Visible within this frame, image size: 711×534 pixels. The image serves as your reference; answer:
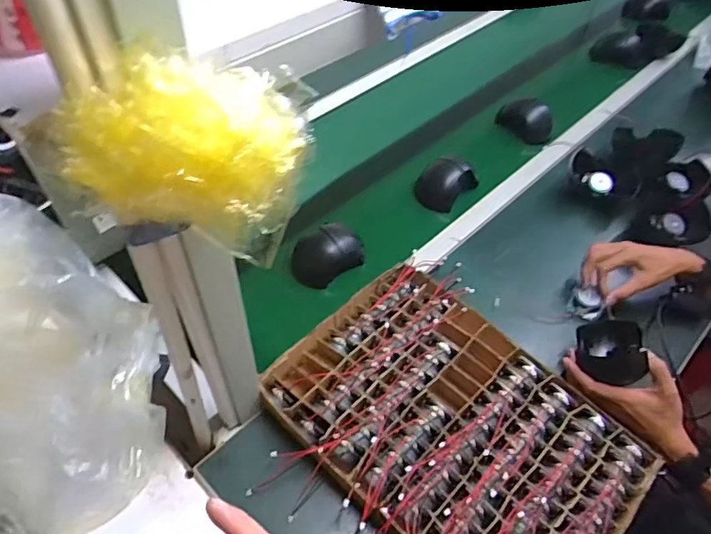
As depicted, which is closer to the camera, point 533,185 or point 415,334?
point 415,334

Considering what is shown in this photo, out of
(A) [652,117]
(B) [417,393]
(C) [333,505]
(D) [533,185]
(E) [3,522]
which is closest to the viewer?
(E) [3,522]

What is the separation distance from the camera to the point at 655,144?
1079 mm

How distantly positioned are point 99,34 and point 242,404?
51.0 cm

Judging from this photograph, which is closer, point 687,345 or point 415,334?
point 415,334

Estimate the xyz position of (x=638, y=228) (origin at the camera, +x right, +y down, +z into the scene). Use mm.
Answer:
(531, -73, 990)

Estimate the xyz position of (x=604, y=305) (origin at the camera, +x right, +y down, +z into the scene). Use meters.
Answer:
(0.408, 0.062, 0.862)

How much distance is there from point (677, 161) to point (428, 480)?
83.8 centimetres

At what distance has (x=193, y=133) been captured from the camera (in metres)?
0.28

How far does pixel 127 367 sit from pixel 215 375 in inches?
6.81

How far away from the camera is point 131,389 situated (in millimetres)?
689

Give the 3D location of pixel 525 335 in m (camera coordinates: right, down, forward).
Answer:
(0.282, 0.114, 0.879)

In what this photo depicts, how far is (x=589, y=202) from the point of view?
1.04 metres

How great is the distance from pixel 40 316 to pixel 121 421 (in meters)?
0.19

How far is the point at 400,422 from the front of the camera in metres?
0.69

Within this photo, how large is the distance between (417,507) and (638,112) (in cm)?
108.4

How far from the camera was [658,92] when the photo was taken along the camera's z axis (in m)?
1.33

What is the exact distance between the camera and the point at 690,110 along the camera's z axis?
54.48 inches

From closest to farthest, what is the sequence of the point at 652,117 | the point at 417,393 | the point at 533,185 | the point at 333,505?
the point at 333,505, the point at 417,393, the point at 533,185, the point at 652,117

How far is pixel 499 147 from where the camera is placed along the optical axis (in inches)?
45.95

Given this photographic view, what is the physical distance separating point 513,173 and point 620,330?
42.4 centimetres

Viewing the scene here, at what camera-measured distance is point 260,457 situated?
691mm

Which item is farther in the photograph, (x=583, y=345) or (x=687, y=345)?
(x=687, y=345)
